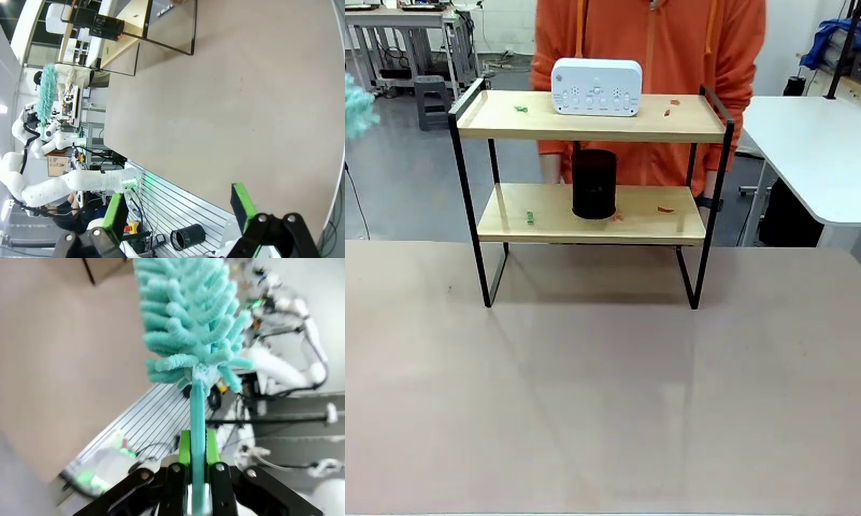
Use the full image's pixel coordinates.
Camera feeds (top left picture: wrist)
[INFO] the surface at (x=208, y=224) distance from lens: 62.2 cm
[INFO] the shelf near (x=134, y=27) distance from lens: 47.2 cm
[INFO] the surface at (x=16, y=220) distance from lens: 306.4 cm
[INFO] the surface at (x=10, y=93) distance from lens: 371.9 cm
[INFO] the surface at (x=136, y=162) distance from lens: 77.7 cm
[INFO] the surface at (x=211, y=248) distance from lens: 59.6 cm
